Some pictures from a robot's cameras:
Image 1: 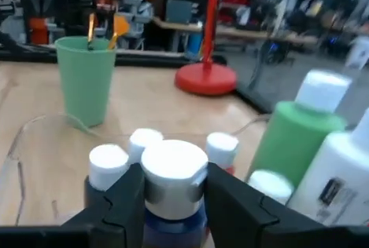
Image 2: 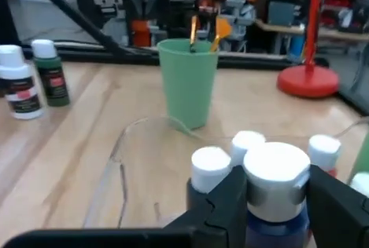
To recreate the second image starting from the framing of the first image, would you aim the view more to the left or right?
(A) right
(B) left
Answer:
B
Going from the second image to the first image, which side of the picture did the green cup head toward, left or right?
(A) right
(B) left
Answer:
B
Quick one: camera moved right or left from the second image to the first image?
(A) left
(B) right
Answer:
B
